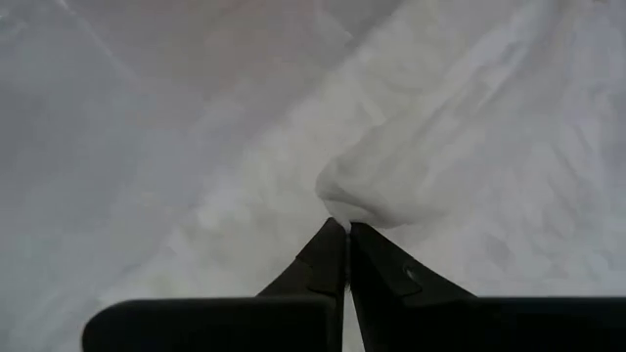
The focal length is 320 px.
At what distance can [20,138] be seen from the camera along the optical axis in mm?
188

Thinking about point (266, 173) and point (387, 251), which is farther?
point (266, 173)

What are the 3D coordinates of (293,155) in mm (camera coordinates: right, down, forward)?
(-13, -13, 183)

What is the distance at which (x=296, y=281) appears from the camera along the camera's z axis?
64 mm

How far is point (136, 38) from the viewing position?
0.661ft

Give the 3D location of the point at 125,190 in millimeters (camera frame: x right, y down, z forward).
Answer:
(-112, 7, 186)

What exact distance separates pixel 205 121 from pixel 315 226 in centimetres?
9.3

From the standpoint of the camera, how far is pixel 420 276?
0.07m

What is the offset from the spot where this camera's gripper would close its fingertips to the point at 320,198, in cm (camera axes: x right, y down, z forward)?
(-0.8, -0.8, 7.0)

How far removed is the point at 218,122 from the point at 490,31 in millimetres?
180

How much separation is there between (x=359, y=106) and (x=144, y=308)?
0.554 ft

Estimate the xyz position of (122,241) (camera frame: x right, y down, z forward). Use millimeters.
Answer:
(-111, 36, 181)

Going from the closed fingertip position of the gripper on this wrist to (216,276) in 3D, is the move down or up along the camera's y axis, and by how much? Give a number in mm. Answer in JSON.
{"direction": "down", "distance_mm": 34}

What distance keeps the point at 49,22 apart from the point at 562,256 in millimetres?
343

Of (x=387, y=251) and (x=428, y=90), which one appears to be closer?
(x=387, y=251)

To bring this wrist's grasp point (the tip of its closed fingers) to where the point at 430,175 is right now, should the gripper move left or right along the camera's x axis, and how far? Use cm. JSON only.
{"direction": "right", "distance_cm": 5.4}

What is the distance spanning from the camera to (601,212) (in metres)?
0.18

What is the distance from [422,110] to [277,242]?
113 millimetres

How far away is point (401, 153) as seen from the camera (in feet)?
0.59

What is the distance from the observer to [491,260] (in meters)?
0.18

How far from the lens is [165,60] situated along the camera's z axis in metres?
0.20

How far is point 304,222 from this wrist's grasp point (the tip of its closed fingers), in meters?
0.07

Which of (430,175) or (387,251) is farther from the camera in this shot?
(430,175)

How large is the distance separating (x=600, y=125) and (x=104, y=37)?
12.51 inches

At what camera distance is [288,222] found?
0.580ft
